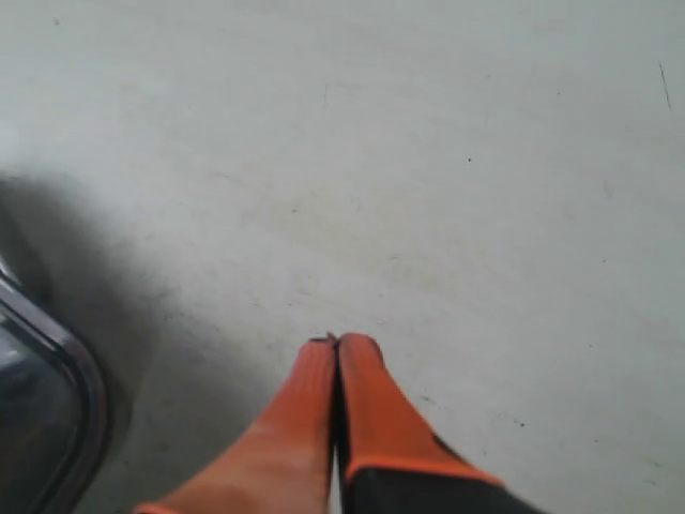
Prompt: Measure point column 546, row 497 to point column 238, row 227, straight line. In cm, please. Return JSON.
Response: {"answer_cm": 21.1}

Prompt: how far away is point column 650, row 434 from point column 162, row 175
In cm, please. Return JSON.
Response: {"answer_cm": 29.3}

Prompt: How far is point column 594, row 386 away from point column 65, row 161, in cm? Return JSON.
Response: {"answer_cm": 31.5}

